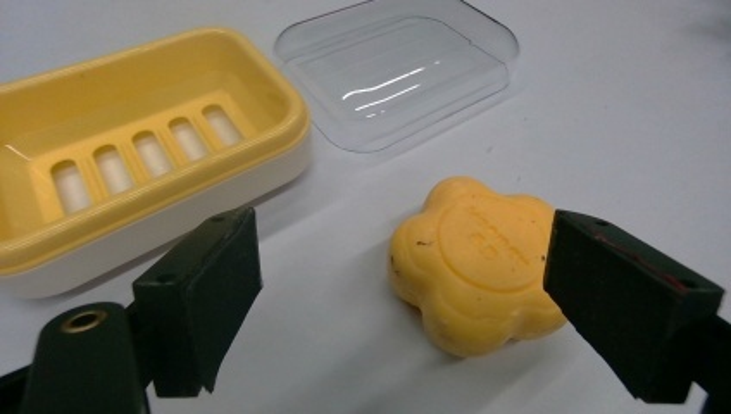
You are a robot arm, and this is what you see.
Give the depth of the point at column 456, row 81 relative to the camera. Answer in cm. Leave out the unit.
22.8

Report the depth value at the point at column 187, row 50. Answer in cm. Leave out the unit.
18.4

Say the depth of the point at column 485, row 219. Answer in cm. Leave out the unit.
12.8

